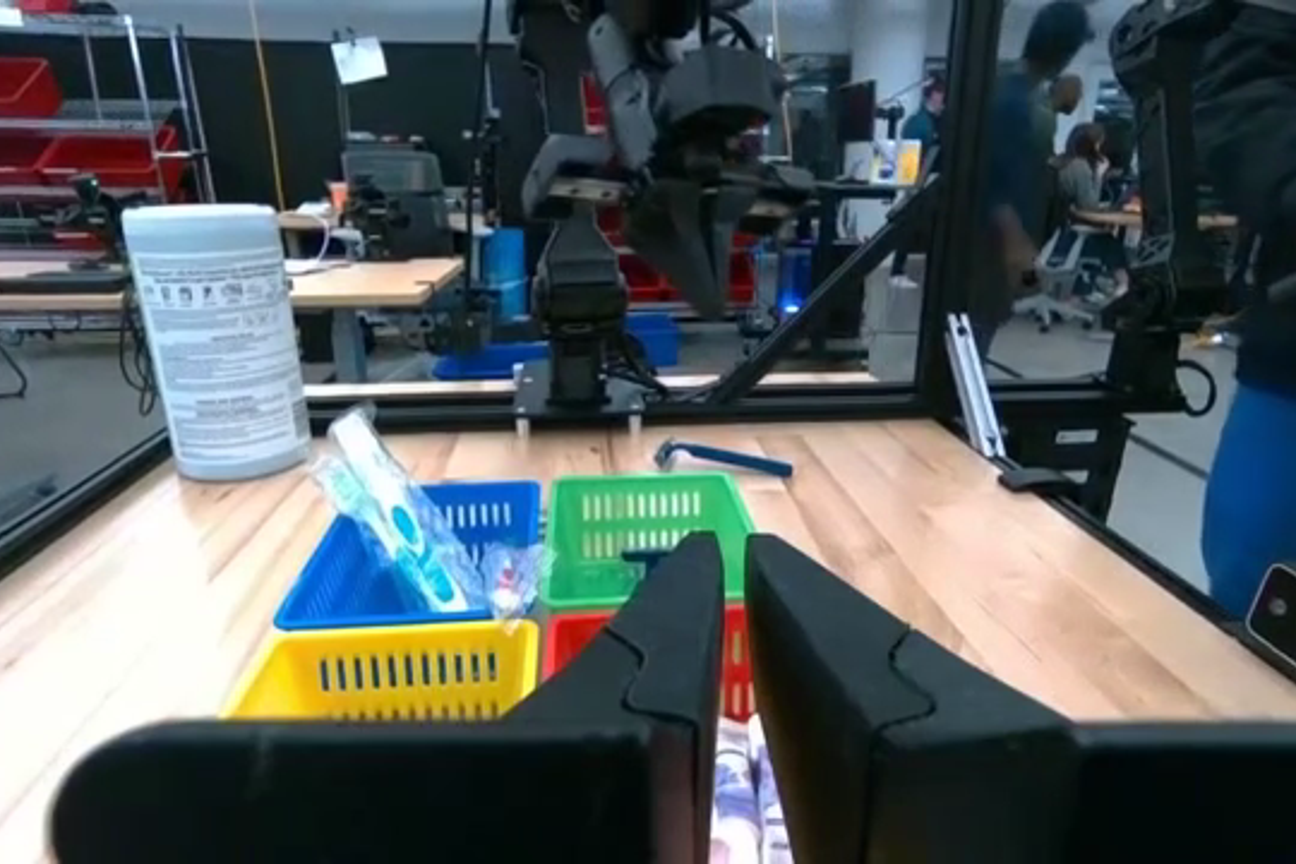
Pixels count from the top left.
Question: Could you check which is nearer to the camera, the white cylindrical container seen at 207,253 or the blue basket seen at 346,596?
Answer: blue basket

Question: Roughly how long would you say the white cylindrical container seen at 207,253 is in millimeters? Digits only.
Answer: 214

